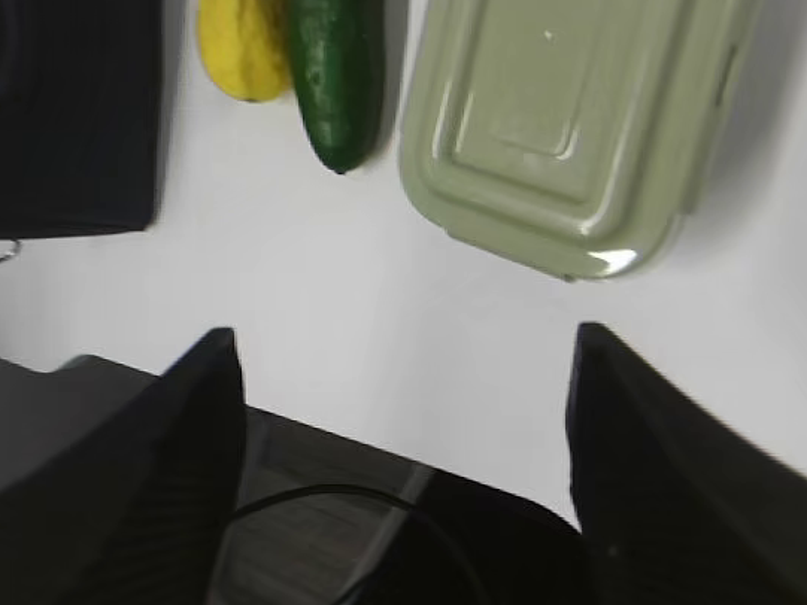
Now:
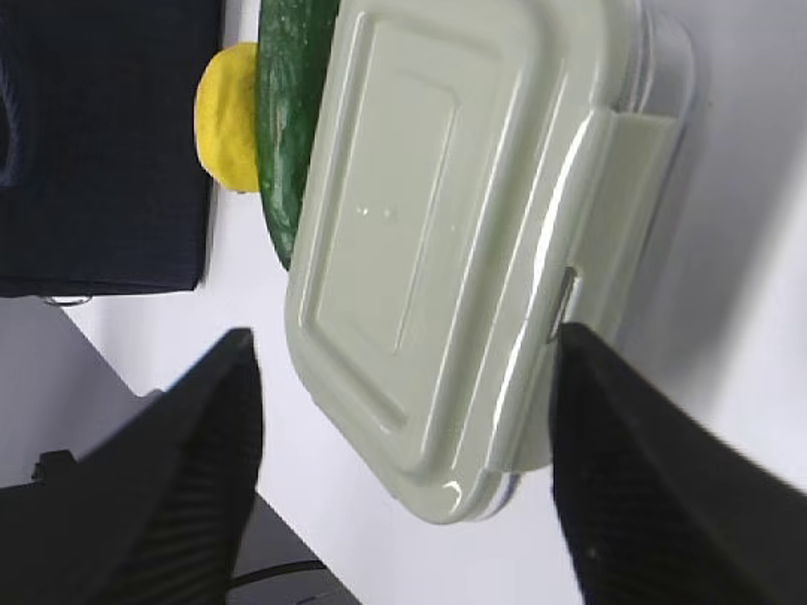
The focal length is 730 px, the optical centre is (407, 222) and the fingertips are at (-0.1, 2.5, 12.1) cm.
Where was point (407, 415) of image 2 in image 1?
[586, 194]
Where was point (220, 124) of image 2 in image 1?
[241, 27]
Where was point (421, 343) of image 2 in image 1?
[596, 135]
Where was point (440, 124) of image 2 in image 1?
out of view
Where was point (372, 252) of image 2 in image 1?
[534, 71]
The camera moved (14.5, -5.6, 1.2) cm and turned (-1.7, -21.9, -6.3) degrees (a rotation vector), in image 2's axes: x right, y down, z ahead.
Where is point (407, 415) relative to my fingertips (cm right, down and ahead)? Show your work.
In image 1: (586, 194)
Lens distortion: small
Without the rotation = (586, 194) rotated by (1.7, 21.9, 6.3) degrees = (935, 206)
Shift in x = 935 − 407 = 528 px
Pixels from centre = 935 − 407 = 528 px
Depth = (focal length × move right − pixels from centre × move ahead) / shift = (730 × 14.5 − 528 × 1.2) / 528 = (10585 − 633.6) / 528 = 9951.4 / 528 = 18.8 cm
Right of the camera = (x − centre x) × depth / focal length = (407 − 407) × 18.8 / 730 = 0.0 cm
Down from the camera = (y − centre y) × depth / focal length = (415 − 222) × 18.8 / 730 = 5.0 cm
From the fingertips = (right, down, depth) − fingertips = (0.0, 5.0, 18.8) − (-0.1, 2.5, 12.1) = (0.1, 2.5, 6.7) cm
Is that point where the fingertips would close? no
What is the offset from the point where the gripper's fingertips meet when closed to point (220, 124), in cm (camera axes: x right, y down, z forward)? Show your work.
In image 1: (241, 27)
Lens distortion: small
Without the rotation = (241, 27) rotated by (1.7, 21.9, 6.3) degrees = (547, 3)
Shift in x = 547 − 220 = 327 px
Pixels from centre = 547 − 407 = 140 px
Depth = (focal length × move right − pixels from centre × move ahead) / shift = (730 × 14.5 − 140 × 1.2) / 327 = (10585 − 168) / 327 = 10417 / 327 = 31.9 cm
Right of the camera = (x − centre x) × depth / focal length = (220 − 407) × 31.9 / 730 = -8.2 cm
Down from the camera = (y − centre y) × depth / focal length = (124 − 222) × 31.9 / 730 = -4.3 cm
From the fingertips = (right, down, depth) − fingertips = (-8.2, -4.3, 31.9) − (-0.1, 2.5, 12.1) = (-8.1, -6.8, 19.8) cm
Is that point where the fingertips would close? no
